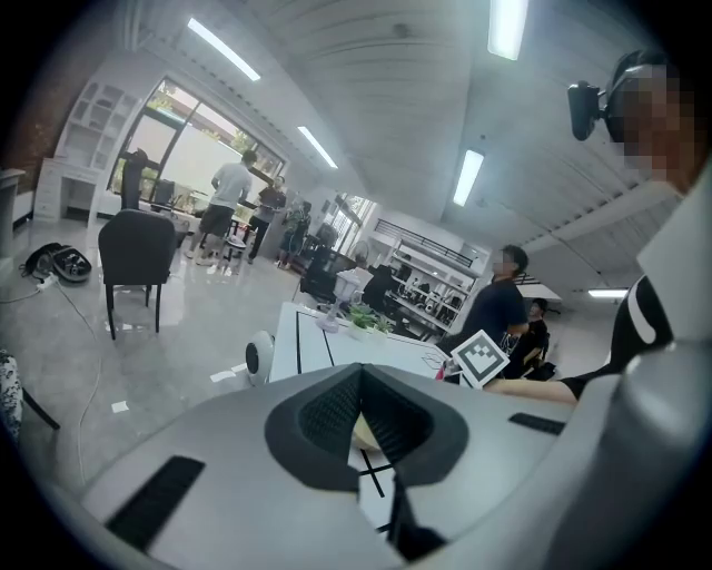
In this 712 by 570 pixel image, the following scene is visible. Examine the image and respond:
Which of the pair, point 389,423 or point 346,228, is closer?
point 389,423

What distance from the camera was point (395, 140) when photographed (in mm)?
2048

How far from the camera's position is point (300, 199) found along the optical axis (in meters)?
3.99

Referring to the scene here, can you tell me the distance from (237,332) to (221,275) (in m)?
1.23

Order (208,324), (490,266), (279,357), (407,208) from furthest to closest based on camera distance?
1. (407,208)
2. (490,266)
3. (208,324)
4. (279,357)

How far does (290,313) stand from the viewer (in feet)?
1.53

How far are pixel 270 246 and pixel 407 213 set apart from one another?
3628 mm

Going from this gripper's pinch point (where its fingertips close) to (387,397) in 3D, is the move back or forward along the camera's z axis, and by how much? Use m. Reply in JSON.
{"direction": "back", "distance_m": 0.032}

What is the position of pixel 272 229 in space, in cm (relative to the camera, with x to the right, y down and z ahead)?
(-219.6, -136.8, 384.4)

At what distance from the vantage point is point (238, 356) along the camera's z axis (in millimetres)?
1107

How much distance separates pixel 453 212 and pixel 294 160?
4.06 m

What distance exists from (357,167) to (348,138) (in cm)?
79.7

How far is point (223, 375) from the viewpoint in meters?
0.89

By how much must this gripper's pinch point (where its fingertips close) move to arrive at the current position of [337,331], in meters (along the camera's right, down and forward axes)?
(-0.074, 0.089, 0.386)

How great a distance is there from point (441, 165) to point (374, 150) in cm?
119.2

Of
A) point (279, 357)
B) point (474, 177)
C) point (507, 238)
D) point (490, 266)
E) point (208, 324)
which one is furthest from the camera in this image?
point (490, 266)

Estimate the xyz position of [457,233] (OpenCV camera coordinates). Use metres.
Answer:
(2.265, -1.179, 3.476)

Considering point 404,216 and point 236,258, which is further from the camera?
point 404,216

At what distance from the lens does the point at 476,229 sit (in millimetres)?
3237

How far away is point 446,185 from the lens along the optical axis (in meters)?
2.46

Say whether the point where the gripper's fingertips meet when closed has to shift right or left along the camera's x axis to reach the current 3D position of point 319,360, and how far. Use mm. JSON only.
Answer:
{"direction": "left", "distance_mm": 92}

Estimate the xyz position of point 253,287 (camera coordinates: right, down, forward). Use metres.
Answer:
(-1.569, 0.052, 2.243)

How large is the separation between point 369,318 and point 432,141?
252.6 centimetres

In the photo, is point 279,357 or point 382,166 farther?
point 382,166

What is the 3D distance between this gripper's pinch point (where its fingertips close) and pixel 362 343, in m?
0.42

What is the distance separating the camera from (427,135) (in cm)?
166.7

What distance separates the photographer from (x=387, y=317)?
11.102 feet
